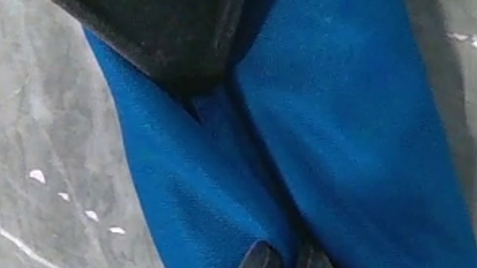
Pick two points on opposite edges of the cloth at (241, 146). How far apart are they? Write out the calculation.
True size ≈ 7.0 cm
Endpoints: (133, 181), (429, 87)
Size in the image = √((429 - 133)² + (181 - 87)²) = 311 px
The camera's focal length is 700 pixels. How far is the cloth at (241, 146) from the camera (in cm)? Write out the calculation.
Distance = focal length · true size / size in the image = 700 · 7.0 / 311 = 15.8 cm
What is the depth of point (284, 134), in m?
0.15
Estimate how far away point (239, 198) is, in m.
0.15
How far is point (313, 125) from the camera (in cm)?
14.4
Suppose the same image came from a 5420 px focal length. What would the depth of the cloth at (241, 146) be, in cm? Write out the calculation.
Distance = focal length · true size / size in the image = 5420 · 7.0 / 311 = 122.0 cm
